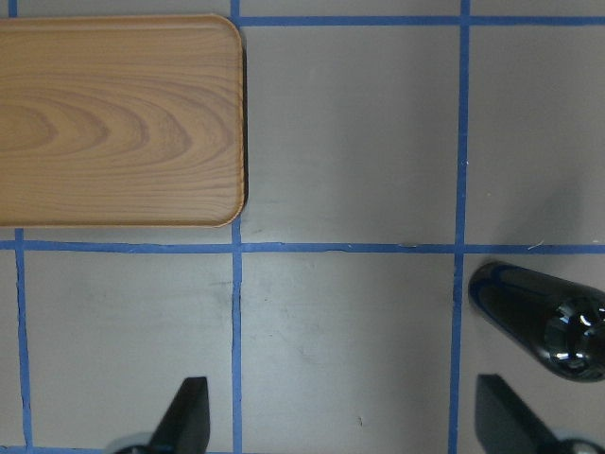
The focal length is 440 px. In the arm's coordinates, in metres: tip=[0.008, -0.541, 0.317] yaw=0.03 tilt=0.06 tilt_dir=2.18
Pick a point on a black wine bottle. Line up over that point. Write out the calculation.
Black wine bottle: at (553, 316)
Spot straight below the gripper: (325, 264)
Gap right in the picture ≈ 0.166 m
Gap up in the picture ≈ -0.018 m
Picture right, in the arm's axes = (cos(yaw), sin(yaw)) = (cos(0.03), sin(0.03)) = (1.000, 0.030)
Picture up, in the arm's axes = (-sin(yaw), cos(yaw)) = (-0.030, 1.000)
Move = gap right × picture right + gap up × picture up = 0.166 × (1.000, 0.030) + (-0.018) × (-0.030, 1.000) = (0.167, -0.013) m
Target = tip + move = (0.008, -0.541) + (0.167, -0.013) = (0.175, -0.554) m
Distance to move = √(0.167² + (-0.013)²) = 0.168 m
Lined up before moving (within 0.02 m)? 0.168 ≥ 0.02, so no
